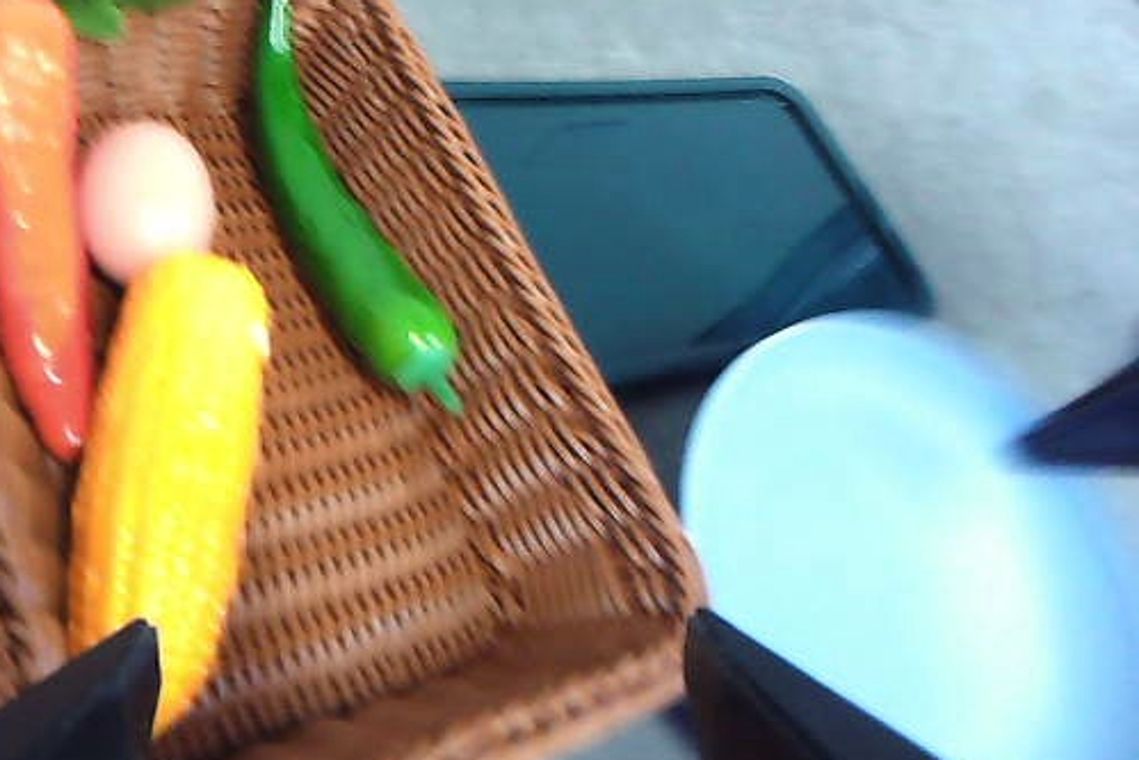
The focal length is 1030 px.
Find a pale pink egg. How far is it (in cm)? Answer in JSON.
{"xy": [147, 192], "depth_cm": 32.9}
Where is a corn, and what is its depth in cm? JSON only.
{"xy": [170, 473], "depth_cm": 27.5}
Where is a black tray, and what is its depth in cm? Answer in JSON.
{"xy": [660, 213], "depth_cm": 49.7}
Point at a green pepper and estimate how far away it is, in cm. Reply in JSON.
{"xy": [343, 233], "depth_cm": 36.9}
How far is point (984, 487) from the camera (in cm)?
45.3
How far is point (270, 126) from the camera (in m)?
0.388
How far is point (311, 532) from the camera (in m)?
0.335
